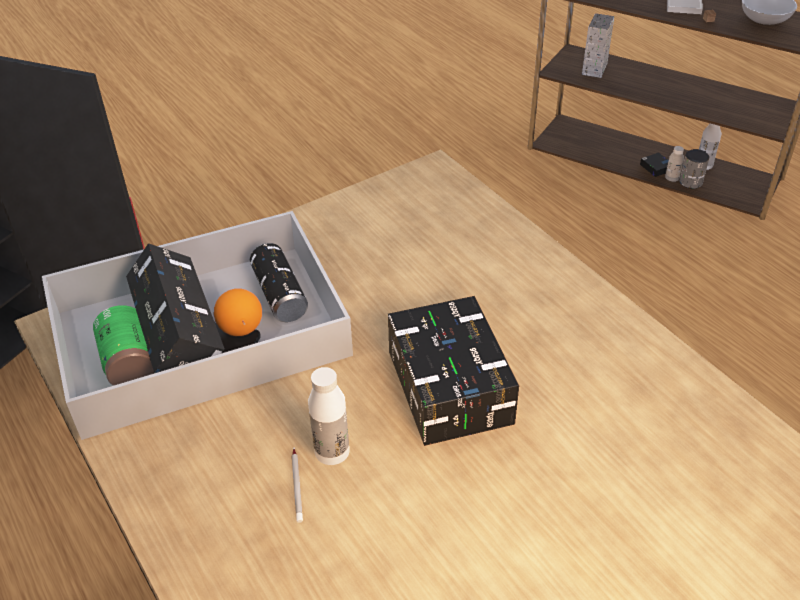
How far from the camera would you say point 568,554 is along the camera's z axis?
1058 mm

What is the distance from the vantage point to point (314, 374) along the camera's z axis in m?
1.077

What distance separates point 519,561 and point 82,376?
651 millimetres

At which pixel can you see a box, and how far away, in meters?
(452, 370), 1.164 meters

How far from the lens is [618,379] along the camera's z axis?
4.110ft

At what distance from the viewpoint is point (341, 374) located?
1.268 m

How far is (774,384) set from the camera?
235.9 centimetres

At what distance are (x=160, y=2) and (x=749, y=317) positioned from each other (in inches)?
113.55

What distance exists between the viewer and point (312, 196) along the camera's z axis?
2.983 m

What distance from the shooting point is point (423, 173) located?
5.292ft

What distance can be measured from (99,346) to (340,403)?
1.226 feet

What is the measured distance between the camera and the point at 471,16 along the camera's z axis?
3.895 metres

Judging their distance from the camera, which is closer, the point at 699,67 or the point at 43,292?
the point at 43,292

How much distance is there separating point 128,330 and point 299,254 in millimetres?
312

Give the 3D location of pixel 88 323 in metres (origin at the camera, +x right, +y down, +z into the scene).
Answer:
(-0.461, 0.035, 1.347)

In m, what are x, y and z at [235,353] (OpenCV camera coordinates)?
(-0.217, 0.071, 1.201)

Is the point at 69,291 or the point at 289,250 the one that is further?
the point at 289,250

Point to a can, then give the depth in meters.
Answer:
[278,282], 1.327 meters

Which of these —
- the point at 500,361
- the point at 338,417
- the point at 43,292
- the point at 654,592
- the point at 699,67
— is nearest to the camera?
the point at 654,592
